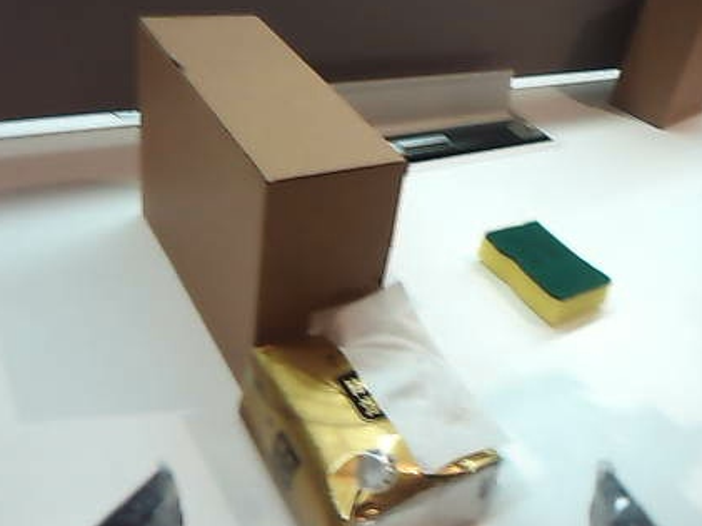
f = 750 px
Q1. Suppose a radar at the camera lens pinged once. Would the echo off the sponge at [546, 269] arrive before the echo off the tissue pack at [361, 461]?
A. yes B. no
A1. B.

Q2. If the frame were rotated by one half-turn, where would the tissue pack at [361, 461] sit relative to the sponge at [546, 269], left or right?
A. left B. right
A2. B.

